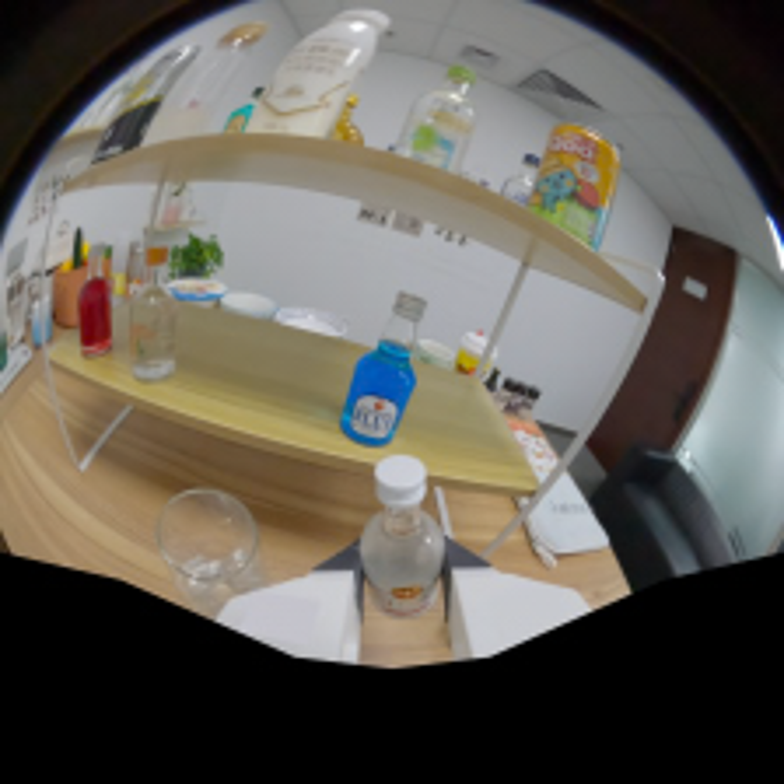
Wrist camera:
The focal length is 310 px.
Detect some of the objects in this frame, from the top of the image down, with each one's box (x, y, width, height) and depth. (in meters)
1. wooden shelf: [66, 133, 582, 179], 0.126 m
2. clear glass bottle: [500, 154, 39, 52], 0.206 m
3. green potted plant: [168, 234, 56, 46], 1.082 m
4. clear glass bottle: [130, 248, 48, 134], 0.150 m
5. white bowl: [220, 290, 56, 28], 0.575 m
6. blue liquid bottle: [340, 294, 87, 154], 0.181 m
7. wooden shelf: [49, 304, 490, 193], 0.225 m
8. white bowl: [273, 308, 73, 32], 0.652 m
9. clear glass bottle: [360, 455, 84, 165], 0.104 m
10. clear drinking glass: [158, 490, 108, 130], 0.174 m

